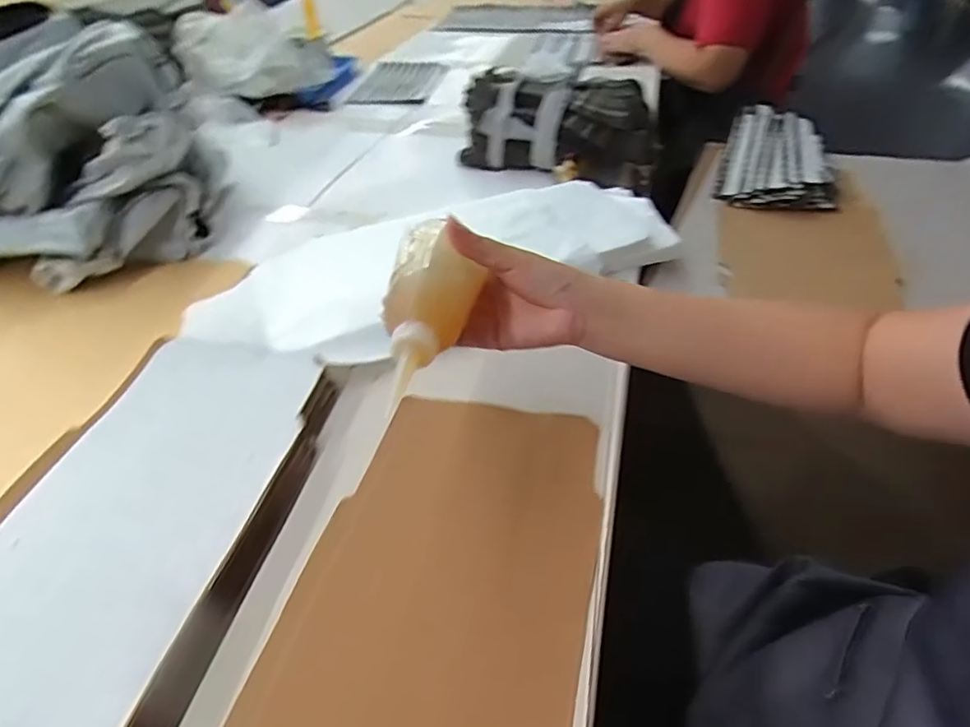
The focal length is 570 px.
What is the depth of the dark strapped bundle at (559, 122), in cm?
85.0
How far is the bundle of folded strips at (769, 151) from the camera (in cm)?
89.8
